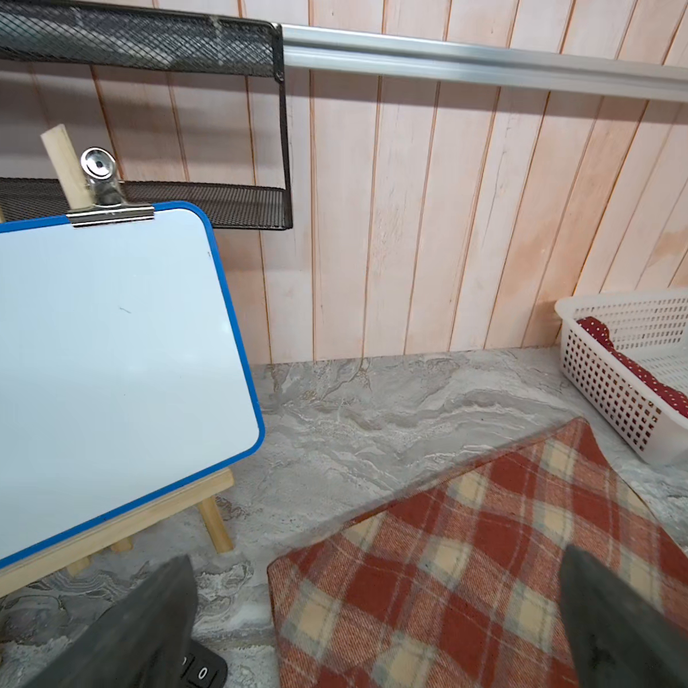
Prompt: How long is a straight line from the fingertips to the cloth at pixel (418,600)? [millimetres] Digits only.
Response: 281

Prompt: In the approach direction, what's the distance between the fingertips and the whiteboard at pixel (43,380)? [millimetres] Digits only.
Response: 168

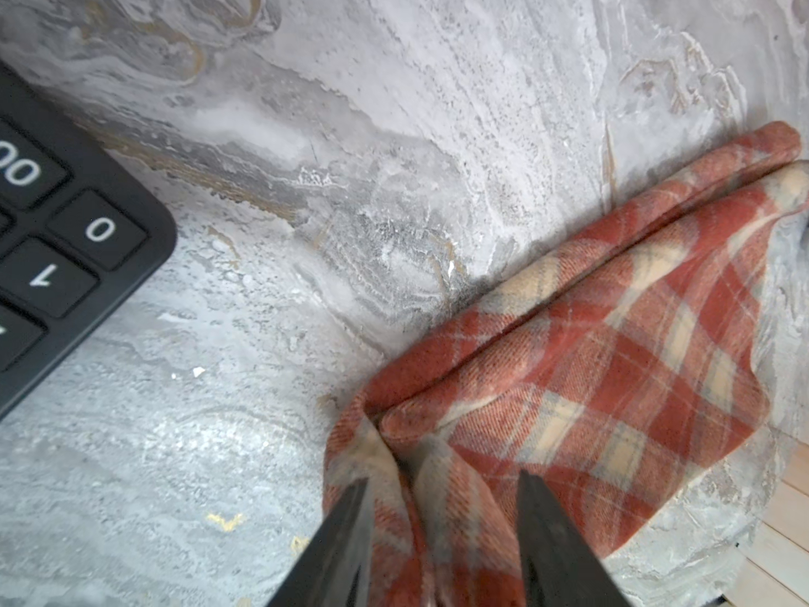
Prompt: How long is a straight line from the fingertips to the cloth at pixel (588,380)? [millimetres] Digits only.
Response: 163

